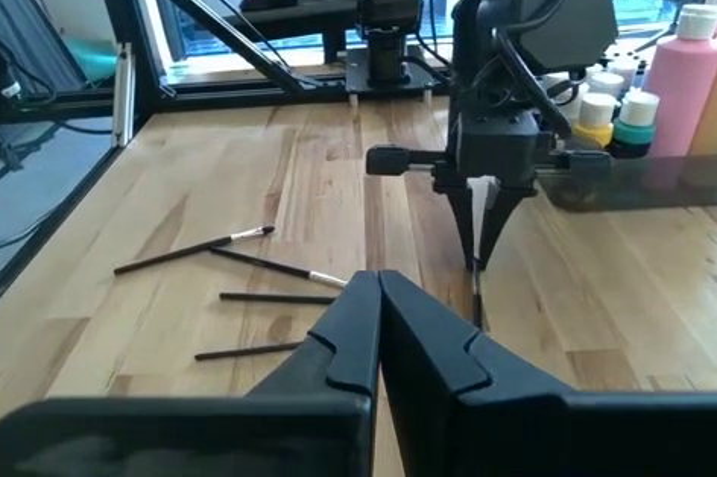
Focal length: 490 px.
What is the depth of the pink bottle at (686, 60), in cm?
39.4
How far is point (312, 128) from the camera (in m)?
0.658
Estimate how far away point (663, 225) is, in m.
0.436
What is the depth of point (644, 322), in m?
0.347
